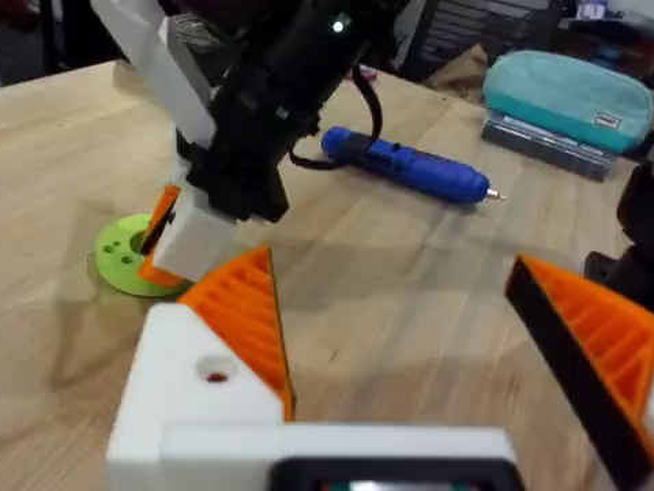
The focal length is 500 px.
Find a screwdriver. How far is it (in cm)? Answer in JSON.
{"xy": [408, 162], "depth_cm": 58.4}
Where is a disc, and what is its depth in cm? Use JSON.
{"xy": [126, 255], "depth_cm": 38.6}
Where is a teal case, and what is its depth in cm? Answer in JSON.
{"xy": [570, 89], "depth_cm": 74.0}
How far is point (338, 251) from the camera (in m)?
0.478
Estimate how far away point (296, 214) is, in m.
0.514
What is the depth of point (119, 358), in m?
0.335
